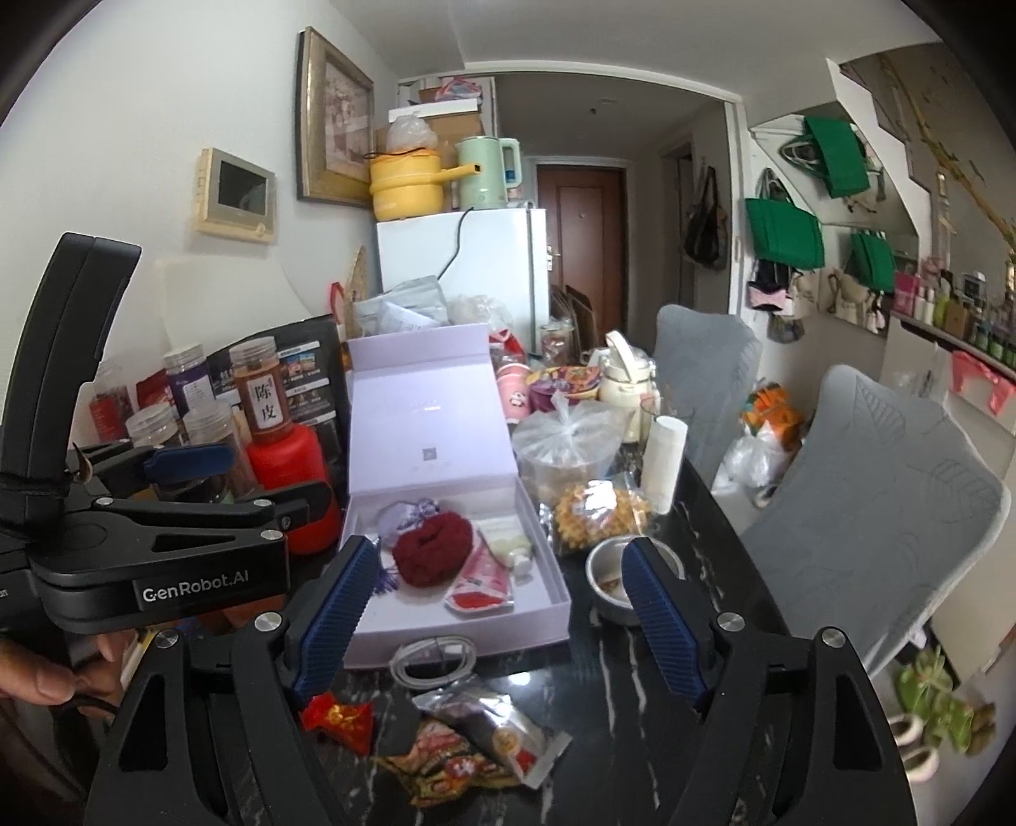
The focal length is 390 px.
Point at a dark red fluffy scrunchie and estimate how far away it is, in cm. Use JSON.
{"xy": [428, 555], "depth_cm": 39.5}
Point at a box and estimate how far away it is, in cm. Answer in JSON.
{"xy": [428, 431], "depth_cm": 53.9}
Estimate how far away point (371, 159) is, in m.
0.920
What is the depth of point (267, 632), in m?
0.068
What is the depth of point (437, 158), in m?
0.950
